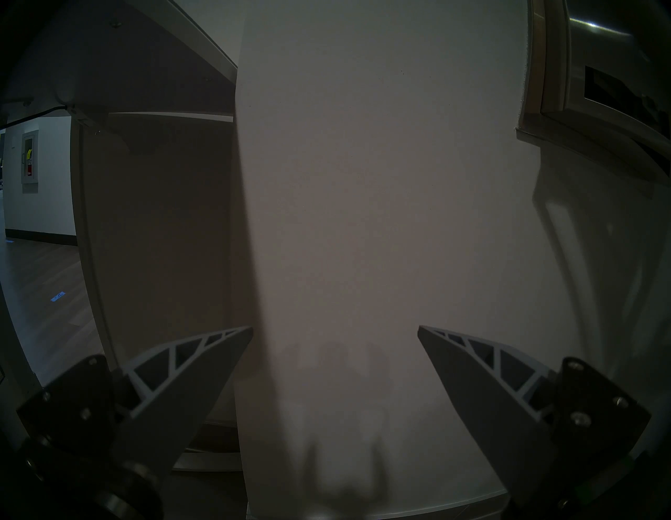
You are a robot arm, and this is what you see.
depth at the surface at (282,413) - 11.3 in
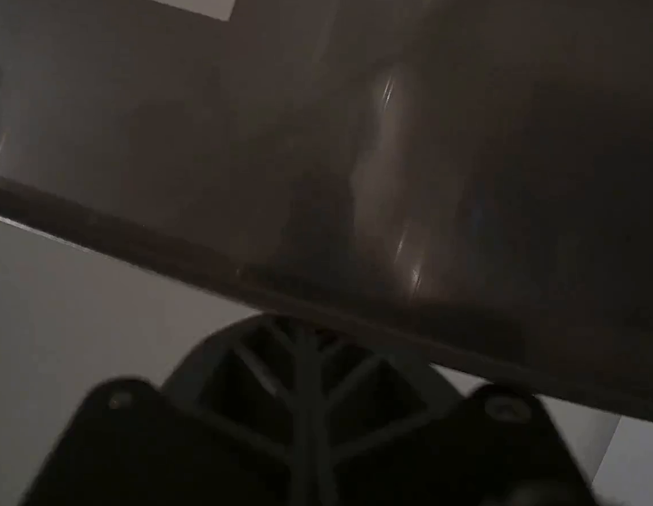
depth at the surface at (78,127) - 4.4 in
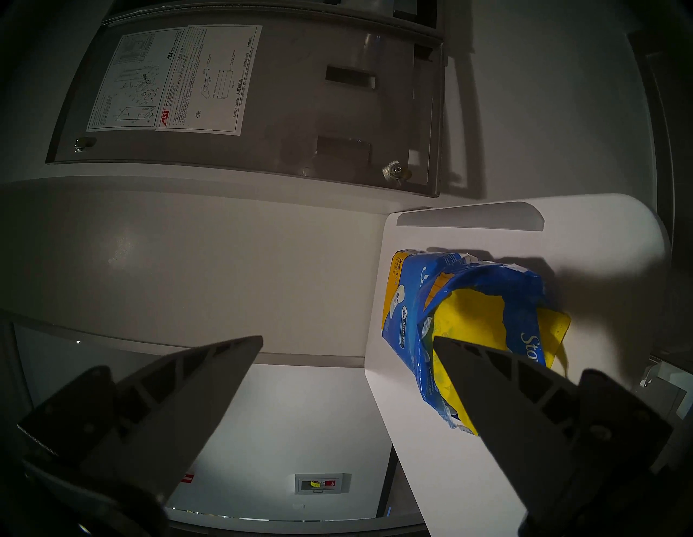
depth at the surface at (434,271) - 10.5 in
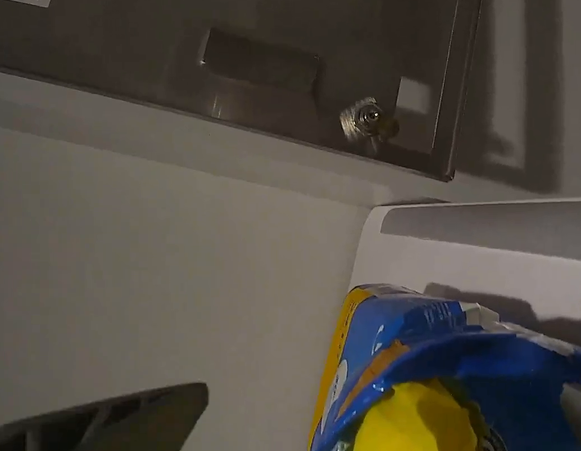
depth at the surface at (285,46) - 16.0 in
